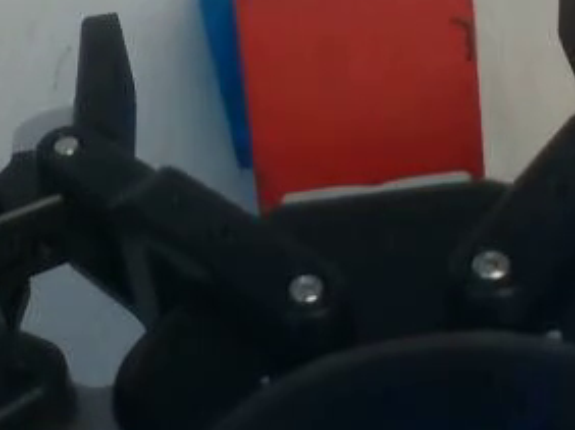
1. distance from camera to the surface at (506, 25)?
approx. 34.6 cm
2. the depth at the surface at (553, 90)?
approx. 35.1 cm
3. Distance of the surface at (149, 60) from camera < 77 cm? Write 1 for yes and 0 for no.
1
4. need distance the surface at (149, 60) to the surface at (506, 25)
approx. 9.9 cm
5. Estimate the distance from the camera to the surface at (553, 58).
approx. 34.9 cm
